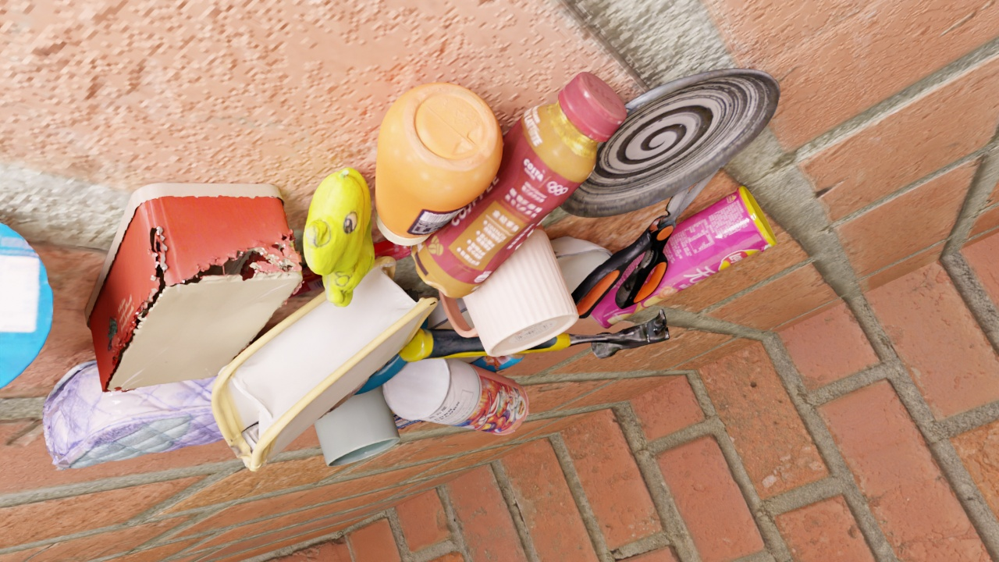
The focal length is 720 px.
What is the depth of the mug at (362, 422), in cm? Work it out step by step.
Edge pixels: (317, 438), (393, 414)
True span ≈ 8.7 cm
Span in the image = √((393 − 317)² + (438 − 414)²) = 80 px
Distance = focal length × true span ÷ span in the image = 720 × 8.7 ÷ 80 = 78.3 cm
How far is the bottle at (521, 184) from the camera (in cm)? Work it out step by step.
Edge pixels: (608, 86), (430, 286)
True span ≈ 17.6 cm
Span in the image = √((608 − 430)² + (286 − 86)²) = 268 px
Distance = focal length × true span ÷ span in the image = 720 × 17.6 ÷ 268 = 47.3 cm
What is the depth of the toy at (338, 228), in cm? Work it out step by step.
Edge pixels: (335, 172), (345, 306)
True span ≈ 8.3 cm
Span in the image = √((345 − 335)² + (306 − 172)²) = 134 px
Distance = focal length × true span ÷ span in the image = 720 × 8.3 ÷ 134 = 44.6 cm
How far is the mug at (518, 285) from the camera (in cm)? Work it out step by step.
Edge pixels: (453, 328), (556, 256)
True span ≈ 10.1 cm
Span in the image = √((556 − 453)² + (328 − 256)²) = 126 px
Distance = focal length × true span ÷ span in the image = 720 × 10.1 ÷ 126 = 57.7 cm
